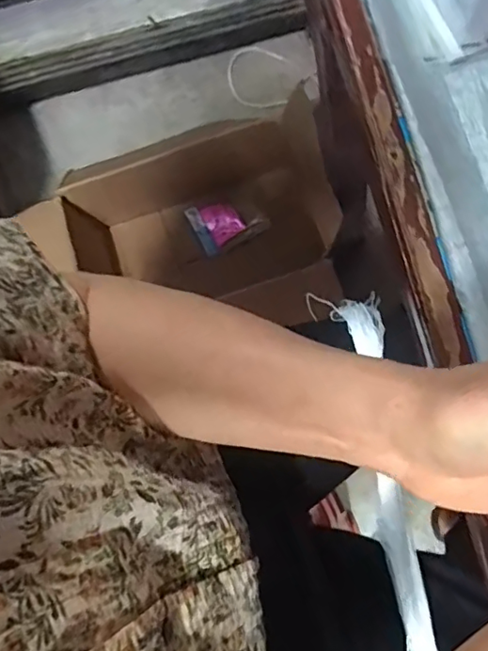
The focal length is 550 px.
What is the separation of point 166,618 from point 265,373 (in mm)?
133

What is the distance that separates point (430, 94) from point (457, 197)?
0.081 m

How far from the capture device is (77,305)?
0.318m

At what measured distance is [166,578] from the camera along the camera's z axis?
0.998 ft

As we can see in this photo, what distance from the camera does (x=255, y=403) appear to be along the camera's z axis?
0.276 metres

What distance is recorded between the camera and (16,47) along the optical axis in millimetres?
1143

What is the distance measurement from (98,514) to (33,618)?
0.151ft

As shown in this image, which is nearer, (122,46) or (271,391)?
(271,391)

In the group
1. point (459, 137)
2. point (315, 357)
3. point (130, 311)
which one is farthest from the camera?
point (459, 137)

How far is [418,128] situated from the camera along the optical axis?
0.357 m

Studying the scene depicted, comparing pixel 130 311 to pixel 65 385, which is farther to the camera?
pixel 130 311

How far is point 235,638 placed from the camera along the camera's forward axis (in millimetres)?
334

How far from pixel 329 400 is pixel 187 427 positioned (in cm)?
10.0

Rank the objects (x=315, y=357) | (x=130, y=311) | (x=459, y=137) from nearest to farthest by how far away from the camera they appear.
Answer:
1. (x=315, y=357)
2. (x=130, y=311)
3. (x=459, y=137)

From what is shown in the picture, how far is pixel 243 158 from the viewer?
41.97 inches

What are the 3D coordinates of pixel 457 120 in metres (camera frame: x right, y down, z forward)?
(0.151, -0.144, 0.364)

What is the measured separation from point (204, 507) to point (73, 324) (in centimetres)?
12.6

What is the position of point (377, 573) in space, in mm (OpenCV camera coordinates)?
(136, 247, 540)

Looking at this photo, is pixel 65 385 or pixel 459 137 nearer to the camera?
pixel 65 385

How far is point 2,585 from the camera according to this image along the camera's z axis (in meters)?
0.225

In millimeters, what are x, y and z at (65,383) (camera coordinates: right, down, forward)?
(-84, 28, 286)

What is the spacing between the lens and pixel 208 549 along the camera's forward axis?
327 millimetres

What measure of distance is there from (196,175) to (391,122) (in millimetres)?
767
